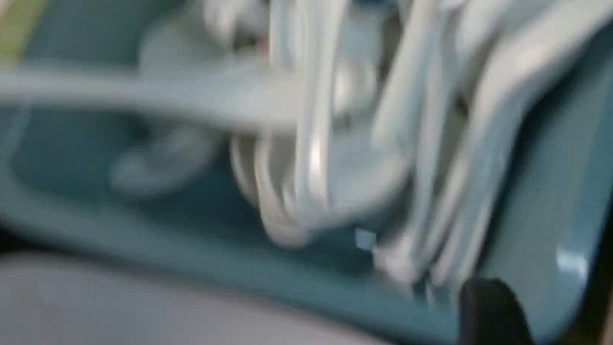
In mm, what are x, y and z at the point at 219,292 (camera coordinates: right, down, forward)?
(-39, 54, 314)

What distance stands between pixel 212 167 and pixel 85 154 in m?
0.054

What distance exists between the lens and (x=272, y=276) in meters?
0.256

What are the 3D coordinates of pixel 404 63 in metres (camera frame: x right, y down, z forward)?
(0.037, -0.042, 0.256)

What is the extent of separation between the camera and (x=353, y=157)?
9.96 inches

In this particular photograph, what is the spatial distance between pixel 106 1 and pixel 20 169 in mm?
75

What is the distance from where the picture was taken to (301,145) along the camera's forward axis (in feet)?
0.815

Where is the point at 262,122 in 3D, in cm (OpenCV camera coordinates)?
(-1.7, -1.9, 26.1)

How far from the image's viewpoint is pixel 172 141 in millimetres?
300

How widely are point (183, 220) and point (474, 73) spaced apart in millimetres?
142

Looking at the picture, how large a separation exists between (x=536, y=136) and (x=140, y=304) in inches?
7.50

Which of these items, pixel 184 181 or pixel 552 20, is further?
pixel 184 181

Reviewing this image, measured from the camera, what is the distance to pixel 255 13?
26.6 cm

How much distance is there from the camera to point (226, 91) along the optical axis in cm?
26.7

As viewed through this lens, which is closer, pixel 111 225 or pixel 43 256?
pixel 111 225

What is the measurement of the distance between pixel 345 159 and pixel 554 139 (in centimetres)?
8.8

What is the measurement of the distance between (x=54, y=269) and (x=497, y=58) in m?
0.217

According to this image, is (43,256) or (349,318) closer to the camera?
(349,318)

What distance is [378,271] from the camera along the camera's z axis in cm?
27.1

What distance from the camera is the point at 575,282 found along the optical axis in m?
0.234

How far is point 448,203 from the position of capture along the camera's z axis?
0.265m
